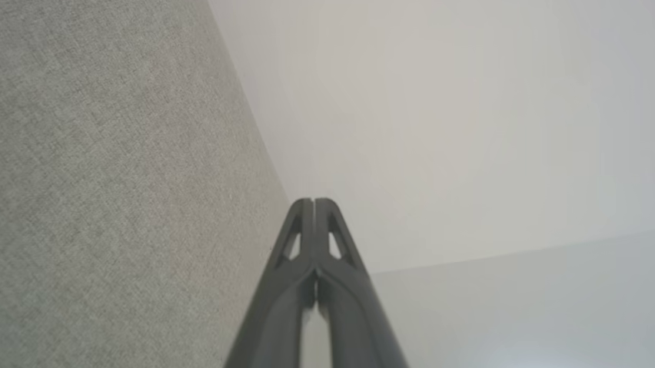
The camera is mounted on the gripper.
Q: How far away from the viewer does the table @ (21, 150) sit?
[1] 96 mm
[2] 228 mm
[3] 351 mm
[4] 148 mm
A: [4]
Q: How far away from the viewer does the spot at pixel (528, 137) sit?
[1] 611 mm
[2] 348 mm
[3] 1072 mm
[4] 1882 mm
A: [1]
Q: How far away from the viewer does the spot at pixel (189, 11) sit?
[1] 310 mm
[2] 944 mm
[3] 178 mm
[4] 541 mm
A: [1]
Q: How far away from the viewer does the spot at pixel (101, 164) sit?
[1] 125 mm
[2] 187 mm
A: [2]
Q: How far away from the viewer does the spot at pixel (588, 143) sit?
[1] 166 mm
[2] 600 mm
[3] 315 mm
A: [2]
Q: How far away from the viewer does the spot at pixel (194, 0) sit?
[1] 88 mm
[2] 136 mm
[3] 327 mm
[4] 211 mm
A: [3]
